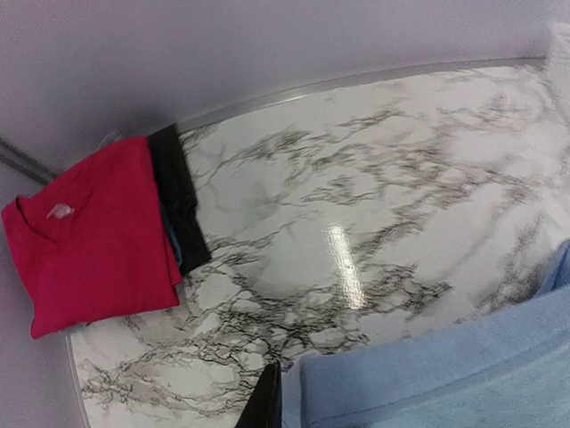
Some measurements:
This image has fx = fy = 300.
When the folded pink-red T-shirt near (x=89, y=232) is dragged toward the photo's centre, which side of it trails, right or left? left
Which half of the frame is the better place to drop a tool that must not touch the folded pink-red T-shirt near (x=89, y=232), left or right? right
